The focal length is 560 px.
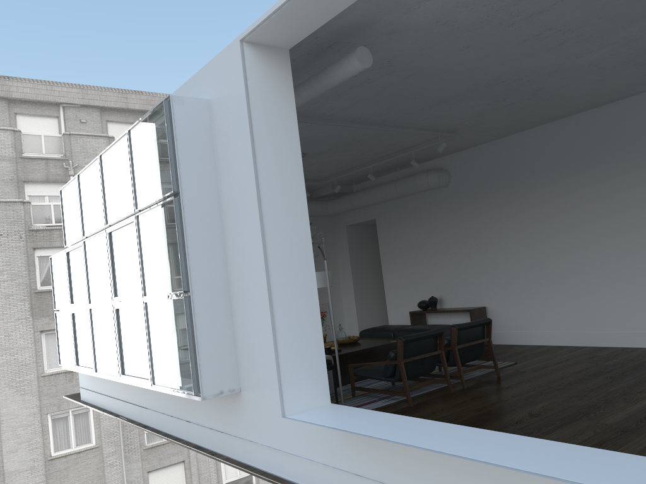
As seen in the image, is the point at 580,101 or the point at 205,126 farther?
the point at 580,101

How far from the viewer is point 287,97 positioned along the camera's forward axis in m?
3.58

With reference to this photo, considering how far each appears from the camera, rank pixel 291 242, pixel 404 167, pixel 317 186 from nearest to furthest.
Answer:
pixel 291 242
pixel 404 167
pixel 317 186

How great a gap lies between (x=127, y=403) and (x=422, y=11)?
5.42 m

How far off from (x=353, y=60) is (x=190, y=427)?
11.8 feet

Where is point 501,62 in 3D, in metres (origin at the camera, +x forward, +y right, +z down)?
(5.35, 1.70, -1.72)

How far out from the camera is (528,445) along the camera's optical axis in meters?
2.27

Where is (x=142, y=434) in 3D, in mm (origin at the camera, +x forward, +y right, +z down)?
(14864, -4802, 5120)

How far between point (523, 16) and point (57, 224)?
13.0 m

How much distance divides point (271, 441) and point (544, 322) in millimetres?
5620

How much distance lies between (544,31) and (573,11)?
359 millimetres

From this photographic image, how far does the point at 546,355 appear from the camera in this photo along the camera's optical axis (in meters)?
7.48

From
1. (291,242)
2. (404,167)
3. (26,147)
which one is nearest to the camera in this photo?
(291,242)

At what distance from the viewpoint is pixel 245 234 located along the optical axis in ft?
13.8

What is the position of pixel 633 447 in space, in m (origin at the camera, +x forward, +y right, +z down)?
(3.75, 2.08, 1.38)

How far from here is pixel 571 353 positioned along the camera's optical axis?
7.40 m

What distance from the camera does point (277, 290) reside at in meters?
3.36

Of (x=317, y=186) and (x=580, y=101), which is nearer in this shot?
(x=580, y=101)

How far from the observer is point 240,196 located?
4246mm

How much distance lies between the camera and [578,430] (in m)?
4.24

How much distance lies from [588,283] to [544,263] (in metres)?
0.72

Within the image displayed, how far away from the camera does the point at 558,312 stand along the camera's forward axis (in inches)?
320
